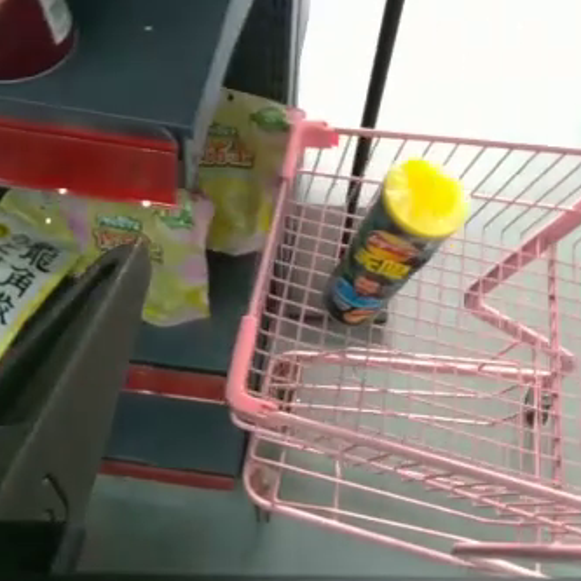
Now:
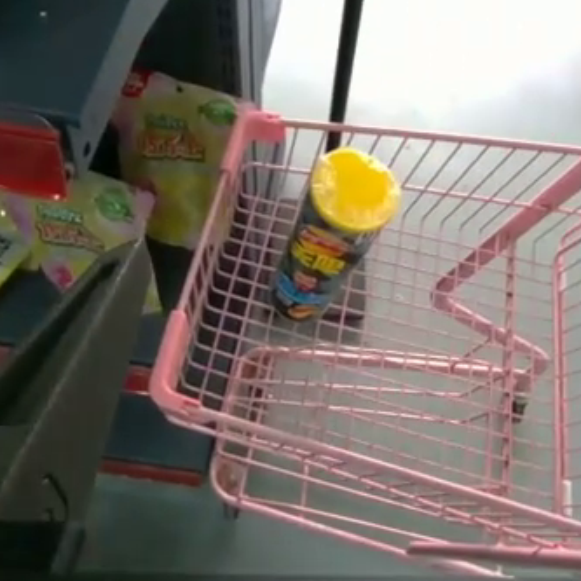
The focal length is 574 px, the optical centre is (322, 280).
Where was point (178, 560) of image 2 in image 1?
[210, 565]
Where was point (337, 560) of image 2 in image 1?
[368, 563]
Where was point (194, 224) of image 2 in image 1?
[241, 230]
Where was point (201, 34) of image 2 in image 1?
[254, 43]
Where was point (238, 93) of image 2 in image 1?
[284, 101]
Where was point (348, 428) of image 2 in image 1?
[375, 431]
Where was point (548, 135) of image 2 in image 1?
[562, 138]
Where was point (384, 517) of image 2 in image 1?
[413, 519]
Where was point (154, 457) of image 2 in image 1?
[187, 463]
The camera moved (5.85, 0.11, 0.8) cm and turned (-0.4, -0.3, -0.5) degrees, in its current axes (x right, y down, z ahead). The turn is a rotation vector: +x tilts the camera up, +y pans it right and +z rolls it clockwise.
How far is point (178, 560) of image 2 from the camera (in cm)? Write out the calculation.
In image 1: (210, 565)
Lens distortion: small
With the camera's turn undone = (210, 565) rotated by (0.4, 0.3, 0.5) degrees = (211, 559)
Disparity in x = 211 - 178 = 33 px
Pixels from centre = 211 - 322 = -111 px
Depth = (focal length * move right - pixels from centre * move ahead) / disparity = (574 * 5.85 - (-111) * 0.8) / 33 = (3357.9 - (-88.8)) / 33 = 3446.7 / 33 = 104.4 cm
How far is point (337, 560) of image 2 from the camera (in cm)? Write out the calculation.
In image 1: (368, 563)
Lens distortion: small
With the camera's turn undone = (368, 563) rotated by (0.4, 0.3, 0.5) degrees = (368, 559)
Disparity in x = 368 - 337 = 31 px
Pixels from centre = 368 - 322 = 46 px
Depth = (focal length * move right - pixels from centre * move ahead) / disparity = (574 * 5.85 - 46 * 0.8) / 31 = (3357.9 - 36.8) / 31 = 3321.1 / 31 = 107.1 cm
